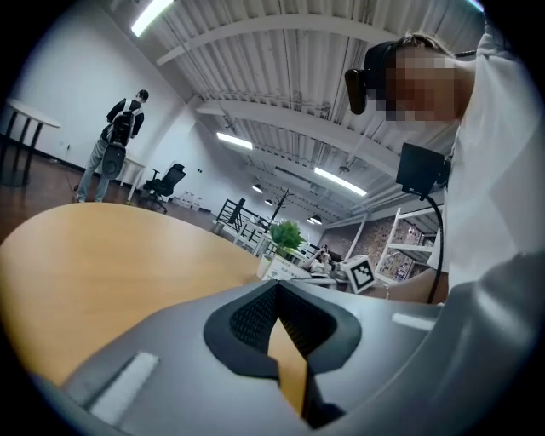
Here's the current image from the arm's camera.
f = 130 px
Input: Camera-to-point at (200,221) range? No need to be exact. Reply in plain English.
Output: Close to 11 feet.
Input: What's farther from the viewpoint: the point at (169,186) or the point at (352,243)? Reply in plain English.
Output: The more distant is the point at (352,243).
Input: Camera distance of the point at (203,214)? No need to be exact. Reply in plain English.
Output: Its depth is about 15 feet.
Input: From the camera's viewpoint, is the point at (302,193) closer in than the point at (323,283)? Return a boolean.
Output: false
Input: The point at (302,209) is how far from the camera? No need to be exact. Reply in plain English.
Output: 16 feet.
